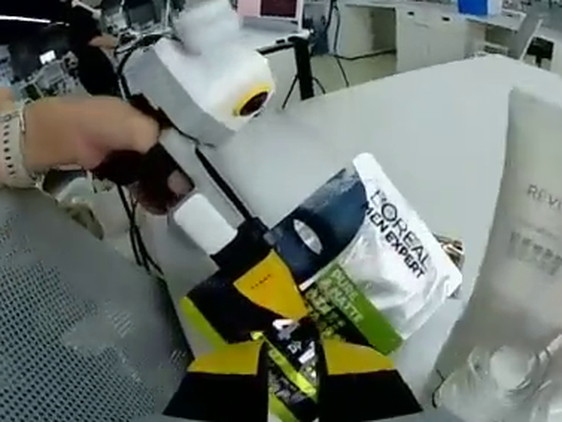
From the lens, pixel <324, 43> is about 346 centimetres away.
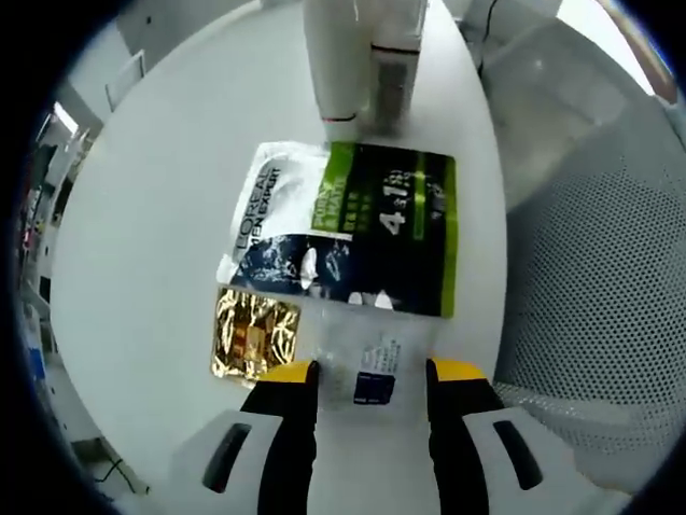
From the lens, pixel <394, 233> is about 14 centimetres away.
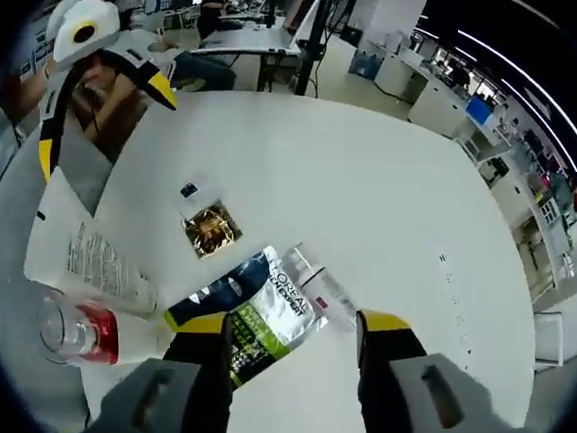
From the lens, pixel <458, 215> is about 39 centimetres away.
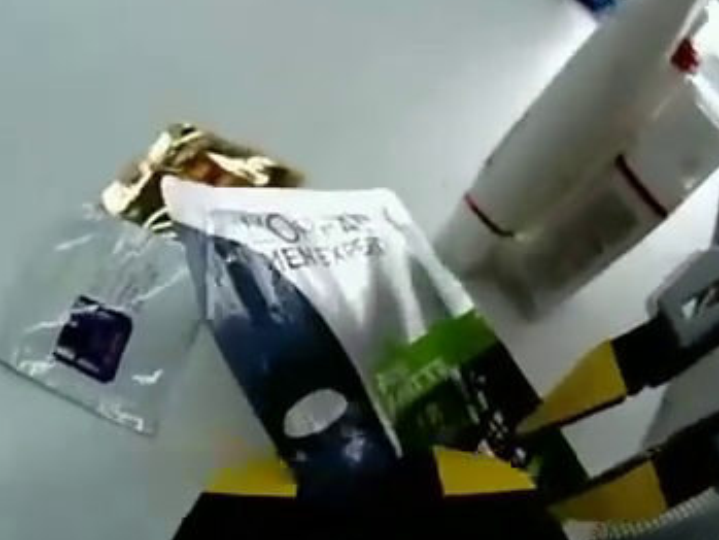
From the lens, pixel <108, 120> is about 16 centimetres away.
